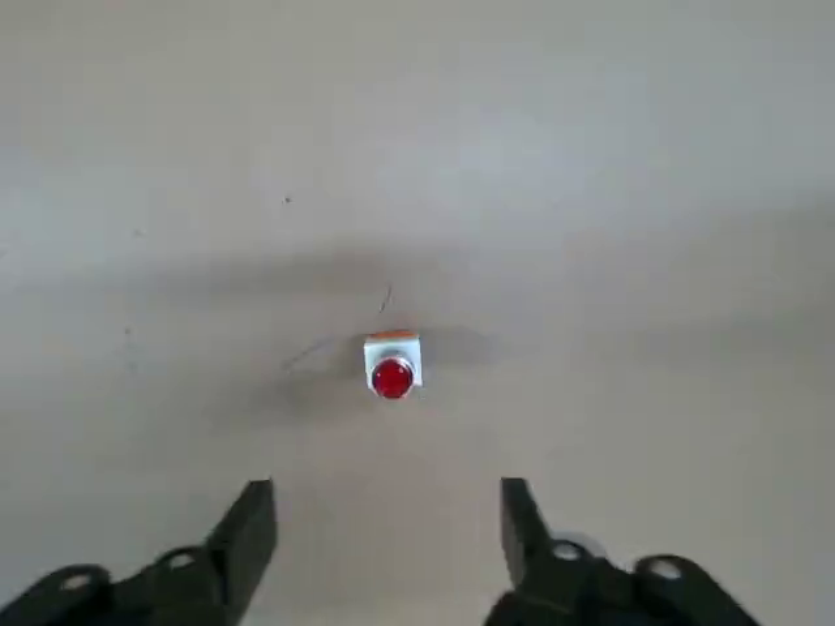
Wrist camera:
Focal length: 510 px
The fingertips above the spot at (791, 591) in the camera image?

yes

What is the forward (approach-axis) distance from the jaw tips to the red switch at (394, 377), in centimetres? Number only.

14.8

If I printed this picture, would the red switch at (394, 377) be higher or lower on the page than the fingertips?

higher

